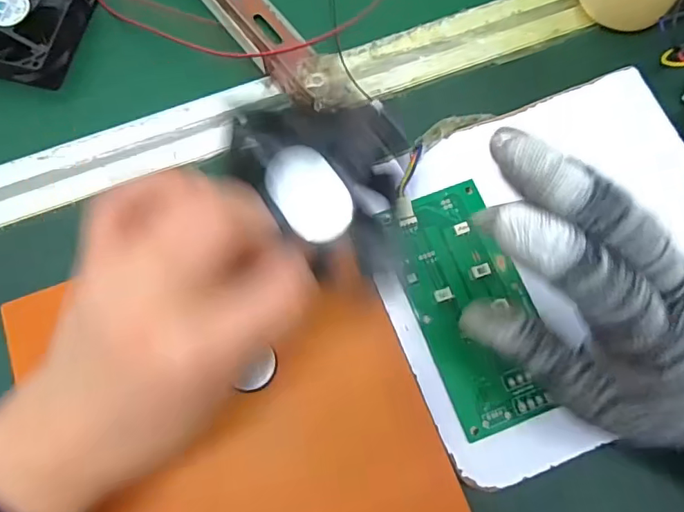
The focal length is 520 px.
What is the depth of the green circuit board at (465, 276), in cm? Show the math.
Edges: (424, 195), (522, 423)
Real span ≈ 13.9 cm
Span in pixels = sqrt((522 - 424)^2 + (423 - 195)^2) = 248 px
Distance = focal length * real span / span in pixels = 520 * 13.9 / 248 = 29.1 cm
